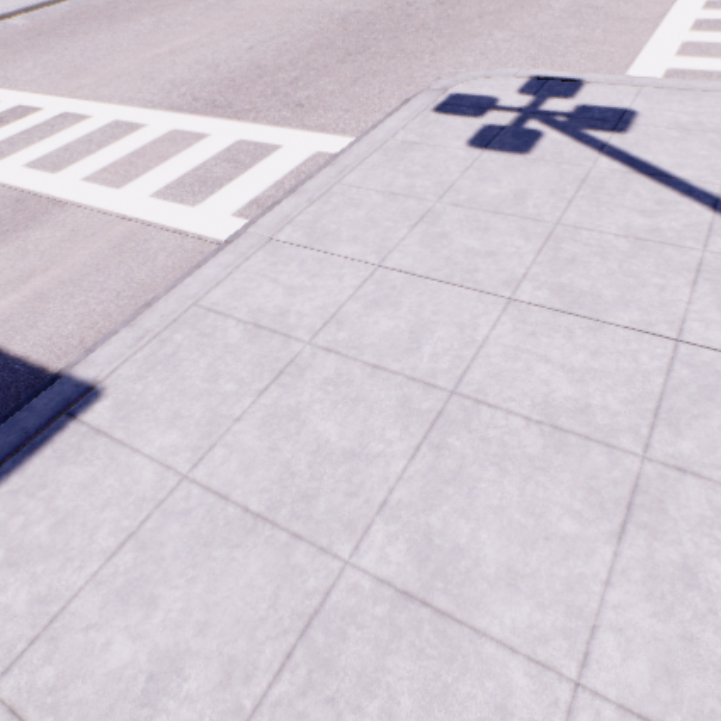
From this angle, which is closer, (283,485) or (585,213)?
(283,485)

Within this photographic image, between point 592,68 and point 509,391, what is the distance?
24.7 feet

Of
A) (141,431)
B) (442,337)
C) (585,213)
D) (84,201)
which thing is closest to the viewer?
(141,431)

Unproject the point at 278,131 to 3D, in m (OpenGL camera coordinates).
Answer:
(-1.24, 3.44, -8.29)

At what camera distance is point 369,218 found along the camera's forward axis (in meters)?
5.62

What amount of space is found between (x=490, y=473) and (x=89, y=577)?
241 centimetres

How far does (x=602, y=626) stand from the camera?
2.61 m

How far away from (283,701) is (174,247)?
4961mm

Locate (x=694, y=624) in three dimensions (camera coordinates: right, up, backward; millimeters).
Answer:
(1605, -1272, -2566)

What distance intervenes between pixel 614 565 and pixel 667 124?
5.77 metres

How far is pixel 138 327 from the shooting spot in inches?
185

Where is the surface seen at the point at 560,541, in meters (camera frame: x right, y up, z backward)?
(1.09, -0.99, -2.94)

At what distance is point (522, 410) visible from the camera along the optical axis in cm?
362

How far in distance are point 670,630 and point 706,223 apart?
3823mm

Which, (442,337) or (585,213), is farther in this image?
(585,213)

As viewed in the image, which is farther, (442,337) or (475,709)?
(442,337)

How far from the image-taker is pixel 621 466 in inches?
127

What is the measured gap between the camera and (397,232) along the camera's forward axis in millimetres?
5374

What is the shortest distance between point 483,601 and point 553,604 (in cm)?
34

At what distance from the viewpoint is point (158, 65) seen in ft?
38.2

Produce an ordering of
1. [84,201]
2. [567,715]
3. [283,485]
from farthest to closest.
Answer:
[84,201] > [283,485] > [567,715]

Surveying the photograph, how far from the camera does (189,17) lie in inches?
578

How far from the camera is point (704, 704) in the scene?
7.66ft
